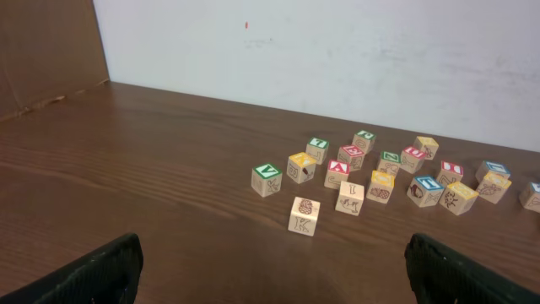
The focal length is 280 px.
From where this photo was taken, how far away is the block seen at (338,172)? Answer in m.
0.38 m
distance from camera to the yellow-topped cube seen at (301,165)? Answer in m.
0.39 m
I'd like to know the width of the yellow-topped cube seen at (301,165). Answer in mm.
42 mm
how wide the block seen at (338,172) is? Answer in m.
0.03 m
